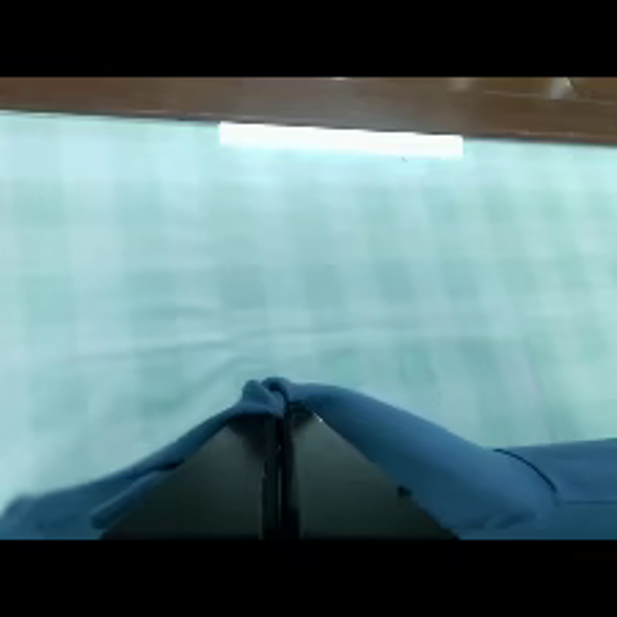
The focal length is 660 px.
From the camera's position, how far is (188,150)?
58.5cm

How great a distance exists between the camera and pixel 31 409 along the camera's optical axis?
1.523 feet

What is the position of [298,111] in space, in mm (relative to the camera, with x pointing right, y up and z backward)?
(11, 203, -647)

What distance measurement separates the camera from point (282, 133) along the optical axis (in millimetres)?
630

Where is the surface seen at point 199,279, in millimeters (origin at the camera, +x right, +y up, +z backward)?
(-73, 33, -549)

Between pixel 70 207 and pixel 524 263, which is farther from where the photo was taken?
pixel 524 263

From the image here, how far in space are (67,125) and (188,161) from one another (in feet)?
0.340

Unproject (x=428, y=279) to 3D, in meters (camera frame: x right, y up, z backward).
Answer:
(0.136, 0.038, -0.641)

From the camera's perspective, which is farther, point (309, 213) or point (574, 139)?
point (574, 139)

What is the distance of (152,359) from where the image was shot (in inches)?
20.07

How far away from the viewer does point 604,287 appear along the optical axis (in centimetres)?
73.0

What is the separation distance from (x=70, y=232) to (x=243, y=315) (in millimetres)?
152

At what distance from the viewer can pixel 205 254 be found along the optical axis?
55.9 cm

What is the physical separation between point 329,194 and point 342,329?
137 mm

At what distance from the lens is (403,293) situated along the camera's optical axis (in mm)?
624

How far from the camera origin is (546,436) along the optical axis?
629 mm

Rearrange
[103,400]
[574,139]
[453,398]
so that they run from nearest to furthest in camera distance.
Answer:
1. [103,400]
2. [453,398]
3. [574,139]

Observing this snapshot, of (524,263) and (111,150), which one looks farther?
(524,263)

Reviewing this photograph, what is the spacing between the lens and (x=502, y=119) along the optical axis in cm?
75.4

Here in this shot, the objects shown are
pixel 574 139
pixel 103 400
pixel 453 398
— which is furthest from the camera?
pixel 574 139

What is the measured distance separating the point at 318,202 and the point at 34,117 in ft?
0.839

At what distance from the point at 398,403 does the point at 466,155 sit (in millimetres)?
303

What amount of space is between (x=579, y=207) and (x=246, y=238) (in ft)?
1.375
